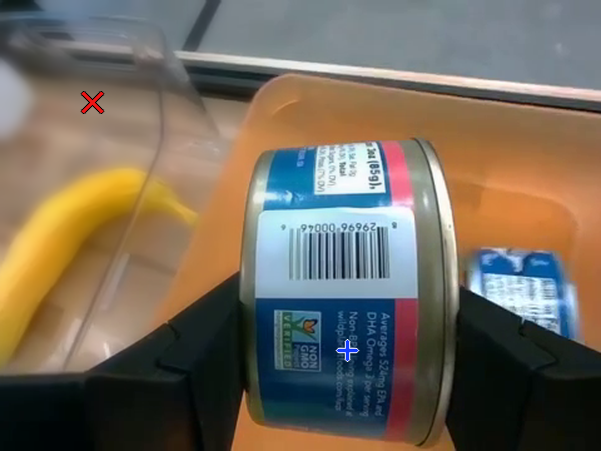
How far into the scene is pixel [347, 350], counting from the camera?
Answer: I'd say 8.2 centimeters.
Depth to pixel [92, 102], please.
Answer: Depth: 35.4 centimeters.
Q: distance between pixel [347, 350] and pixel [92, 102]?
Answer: It's about 35.8 centimeters.
